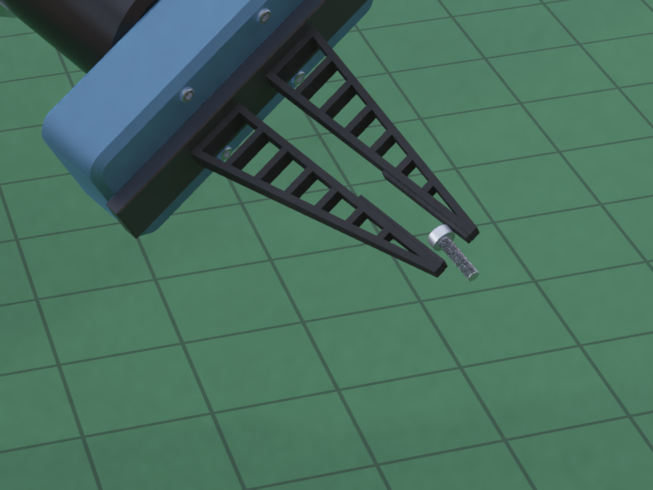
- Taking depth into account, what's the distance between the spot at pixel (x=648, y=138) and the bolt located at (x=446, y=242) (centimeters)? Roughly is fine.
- 43cm
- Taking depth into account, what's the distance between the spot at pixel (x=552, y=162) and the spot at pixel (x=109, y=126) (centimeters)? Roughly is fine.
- 41cm
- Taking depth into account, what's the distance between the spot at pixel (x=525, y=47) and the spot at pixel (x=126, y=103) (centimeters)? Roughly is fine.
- 50cm
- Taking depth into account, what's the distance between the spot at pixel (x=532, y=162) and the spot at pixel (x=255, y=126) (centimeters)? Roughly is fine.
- 37cm
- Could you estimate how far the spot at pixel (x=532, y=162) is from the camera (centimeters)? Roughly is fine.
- 103cm
